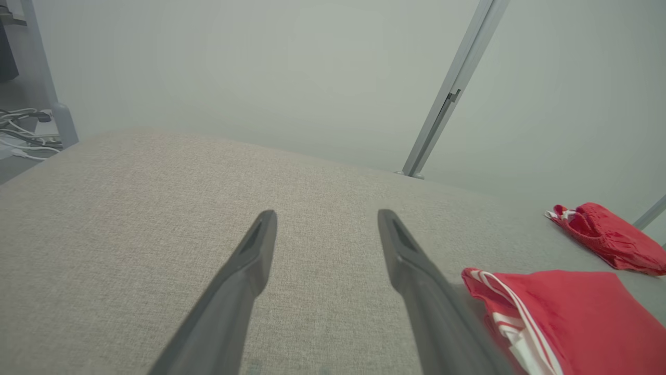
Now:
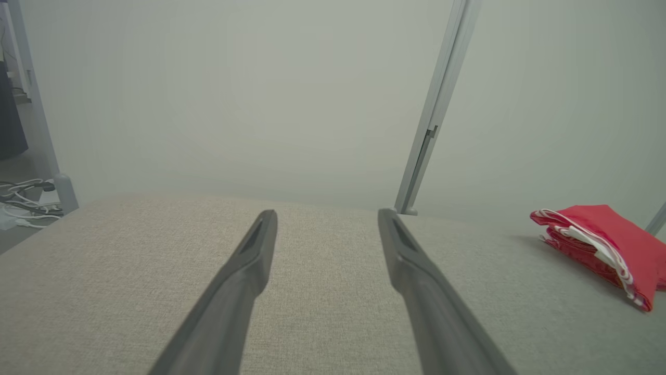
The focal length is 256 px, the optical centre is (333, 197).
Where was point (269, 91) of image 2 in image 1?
[288, 31]
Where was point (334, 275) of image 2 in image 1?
[354, 229]
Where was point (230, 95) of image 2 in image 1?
[245, 30]
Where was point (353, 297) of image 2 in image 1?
[373, 251]
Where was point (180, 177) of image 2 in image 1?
[186, 118]
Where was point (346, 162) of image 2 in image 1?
[360, 118]
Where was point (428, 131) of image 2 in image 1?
[450, 95]
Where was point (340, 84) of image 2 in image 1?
[365, 31]
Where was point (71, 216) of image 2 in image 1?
[80, 146]
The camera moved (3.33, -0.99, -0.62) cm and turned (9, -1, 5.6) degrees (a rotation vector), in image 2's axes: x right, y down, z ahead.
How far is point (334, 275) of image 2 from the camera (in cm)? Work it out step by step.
In image 1: (354, 229)
Lens distortion: small
With the camera's turn undone = (354, 229) rotated by (-9, 1, -5.6) degrees = (364, 268)
Parallax in x = 364 - 334 = 30 px
Pixels from centre = 364 - 333 = 31 px
Depth = (focal length × move right - pixels from centre × move ahead) / parallax = (256 × 3.33 - 31 × (-0.62)) / 30 = (852.48 - (-19.22)) / 30 = 871.7 / 30 = 29.1 cm
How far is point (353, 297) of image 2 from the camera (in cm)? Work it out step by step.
In image 1: (373, 251)
Lens distortion: small
With the camera's turn undone = (373, 251) rotated by (-9, 1, -5.6) degrees = (387, 290)
Parallax in x = 387 - 353 = 34 px
Pixels from centre = 387 - 333 = 54 px
Depth = (focal length × move right - pixels from centre × move ahead) / parallax = (256 × 3.33 - 54 × (-0.62)) / 34 = (852.48 - (-33.48)) / 34 = 885.96 / 34 = 26.1 cm
